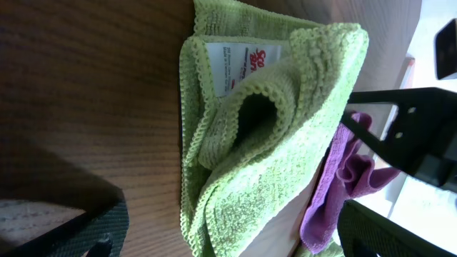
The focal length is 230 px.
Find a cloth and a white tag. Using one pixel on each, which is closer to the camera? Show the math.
Cloth: at (351, 180), depth ~ 39.0 cm
White tag: at (237, 58), depth ~ 10.1 cm
Depths: 10.1 < 39.0
Closer: white tag
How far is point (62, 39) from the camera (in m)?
0.06
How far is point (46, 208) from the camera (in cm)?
7.5
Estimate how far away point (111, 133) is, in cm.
8.3
